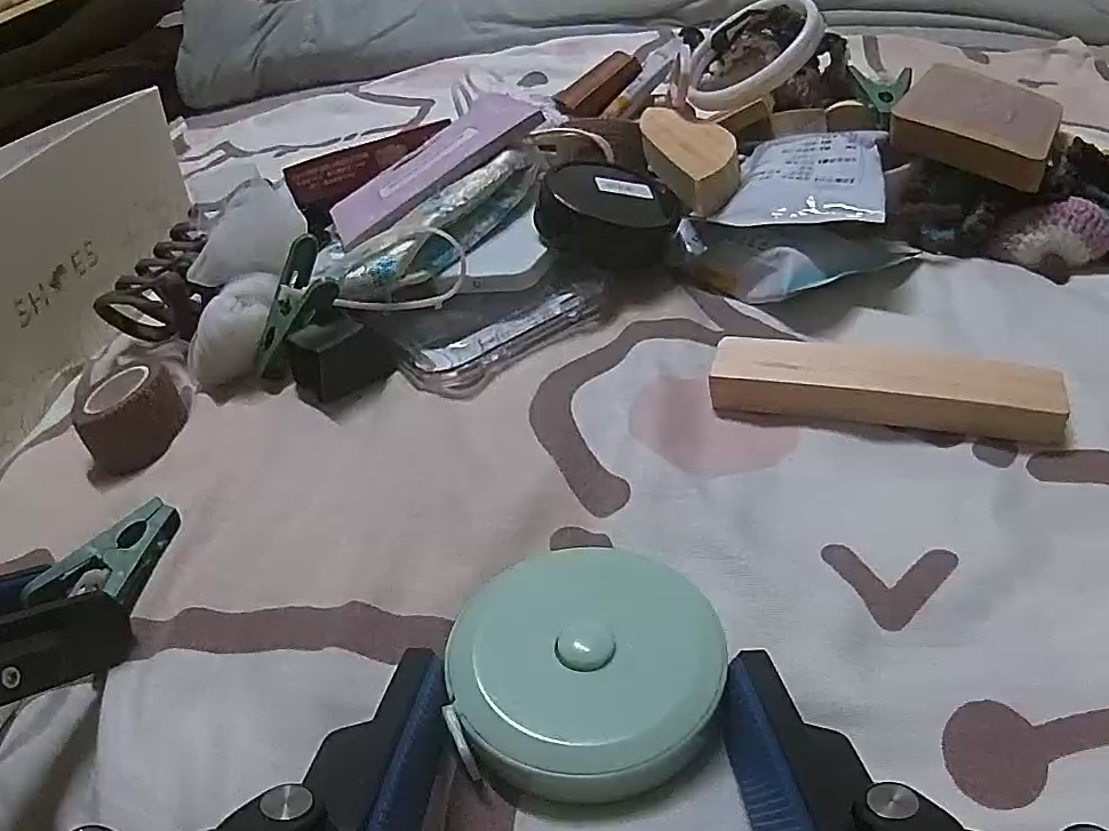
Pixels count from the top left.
If the round mint-green tape measure @ column 584, row 658 were in the middle of the frame, which direction, right or left, would the camera turn to put the wooden block @ column 795, row 380 there instead?
right
With fake shallow focus locked on the nearest part of the scene, which of the round mint-green tape measure @ column 584, row 658 or the wooden block @ column 795, row 380 would look crisper?
the round mint-green tape measure
To guard the wooden block @ column 795, row 380 against a sideways collision with the round mint-green tape measure @ column 584, row 658, on which side of the wooden block @ column 795, row 380 should a bumper go, left or right?
left
If you read the image row by row starting at the top edge, which of the round mint-green tape measure @ column 584, row 658 or the wooden block @ column 795, row 380 comes up first?
the wooden block
